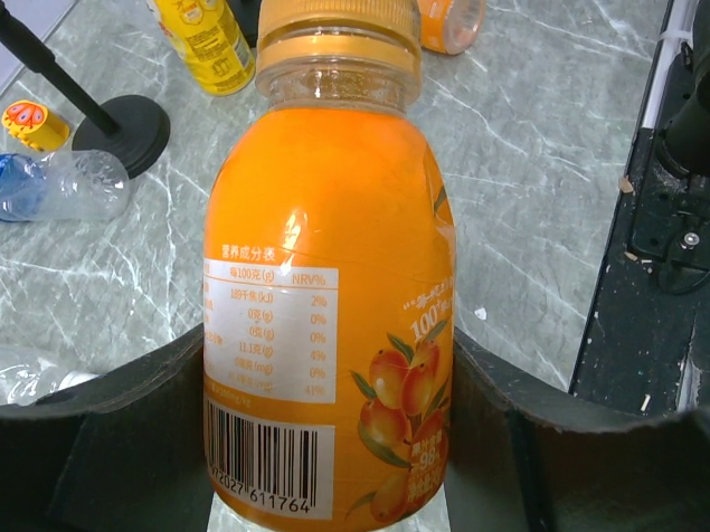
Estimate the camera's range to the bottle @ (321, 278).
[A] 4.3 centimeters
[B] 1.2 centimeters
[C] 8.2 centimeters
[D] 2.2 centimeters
[C]
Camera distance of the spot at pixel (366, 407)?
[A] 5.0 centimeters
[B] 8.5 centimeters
[B]
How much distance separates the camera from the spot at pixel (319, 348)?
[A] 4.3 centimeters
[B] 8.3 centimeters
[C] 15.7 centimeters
[B]
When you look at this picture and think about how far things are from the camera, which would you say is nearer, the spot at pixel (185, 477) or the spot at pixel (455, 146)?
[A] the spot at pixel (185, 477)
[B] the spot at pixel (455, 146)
[A]
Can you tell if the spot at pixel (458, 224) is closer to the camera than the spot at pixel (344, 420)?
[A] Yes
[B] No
[B]
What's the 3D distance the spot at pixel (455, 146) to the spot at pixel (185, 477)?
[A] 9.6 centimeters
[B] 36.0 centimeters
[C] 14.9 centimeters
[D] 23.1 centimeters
[B]
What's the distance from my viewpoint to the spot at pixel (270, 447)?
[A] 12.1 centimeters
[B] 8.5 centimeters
[B]
